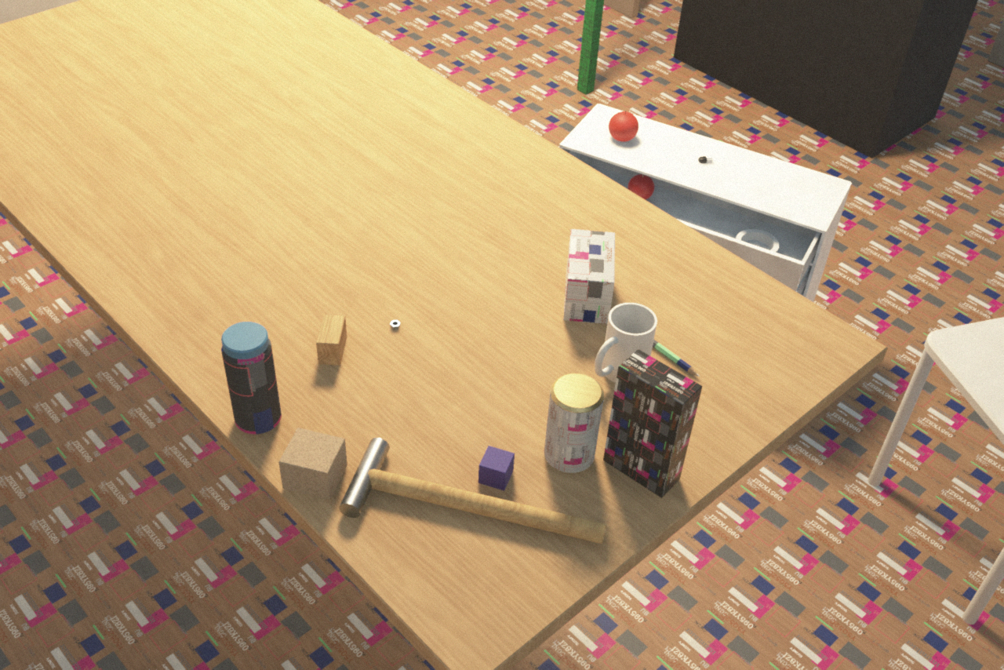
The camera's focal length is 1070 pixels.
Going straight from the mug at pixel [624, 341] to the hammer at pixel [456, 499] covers 0.32 meters.
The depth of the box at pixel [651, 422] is 1.29 meters.
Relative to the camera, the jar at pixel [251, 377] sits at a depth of 1.32 meters.
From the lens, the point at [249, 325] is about 1.33 meters away.
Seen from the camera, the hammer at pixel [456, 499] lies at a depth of 1.31 meters.
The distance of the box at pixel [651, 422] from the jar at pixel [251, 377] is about 0.49 meters.
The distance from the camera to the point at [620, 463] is 1.37 meters.
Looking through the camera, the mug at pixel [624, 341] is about 1.44 meters away.
